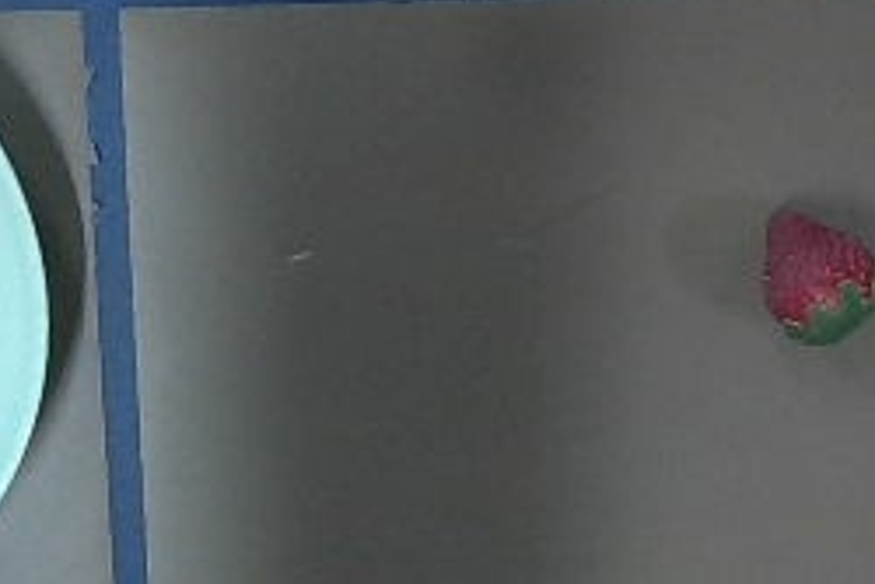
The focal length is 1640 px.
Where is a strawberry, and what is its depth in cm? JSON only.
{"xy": [824, 274], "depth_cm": 42.6}
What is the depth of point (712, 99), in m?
0.443
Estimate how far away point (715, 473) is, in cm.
47.0
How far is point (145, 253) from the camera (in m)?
0.446
